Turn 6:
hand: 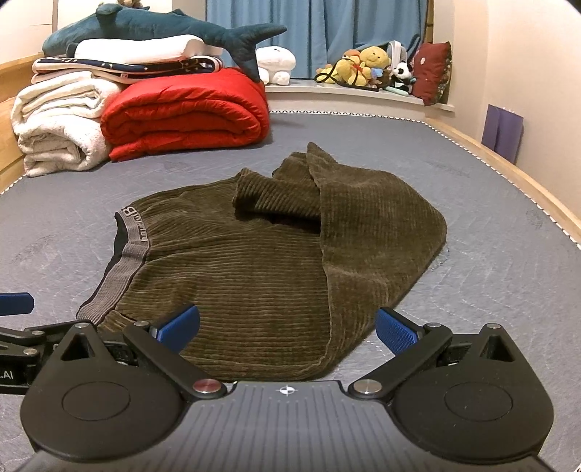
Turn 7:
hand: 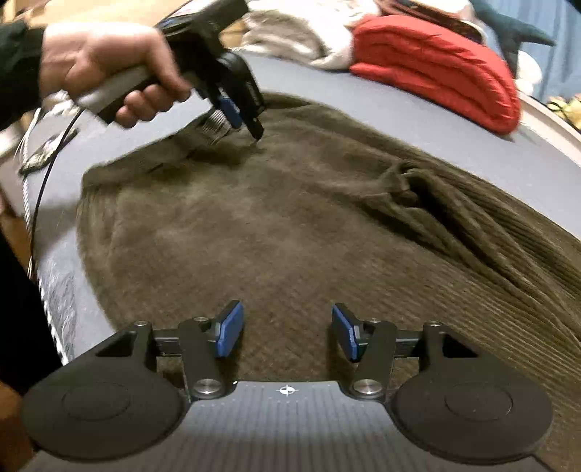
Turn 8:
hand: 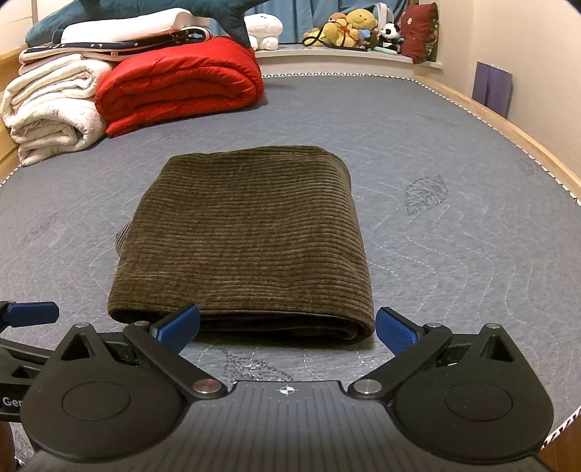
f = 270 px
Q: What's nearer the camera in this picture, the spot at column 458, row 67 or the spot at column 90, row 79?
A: The spot at column 90, row 79
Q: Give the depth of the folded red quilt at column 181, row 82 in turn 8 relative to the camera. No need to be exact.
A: 675 mm
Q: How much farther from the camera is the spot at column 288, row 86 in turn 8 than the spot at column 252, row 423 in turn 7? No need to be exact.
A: 944 mm
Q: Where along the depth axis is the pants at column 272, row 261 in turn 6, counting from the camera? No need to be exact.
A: 375 mm
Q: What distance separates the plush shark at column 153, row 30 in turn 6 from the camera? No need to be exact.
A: 695 mm
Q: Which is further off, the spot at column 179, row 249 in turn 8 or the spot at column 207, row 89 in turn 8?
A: The spot at column 207, row 89 in turn 8
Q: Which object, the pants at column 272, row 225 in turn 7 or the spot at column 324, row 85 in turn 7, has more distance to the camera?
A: The spot at column 324, row 85 in turn 7
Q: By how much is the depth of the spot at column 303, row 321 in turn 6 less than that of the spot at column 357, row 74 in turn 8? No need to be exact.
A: 860 mm
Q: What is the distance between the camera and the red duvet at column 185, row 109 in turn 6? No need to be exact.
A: 692 mm
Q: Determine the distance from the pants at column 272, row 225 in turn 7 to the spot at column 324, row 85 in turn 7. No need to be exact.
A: 631 mm
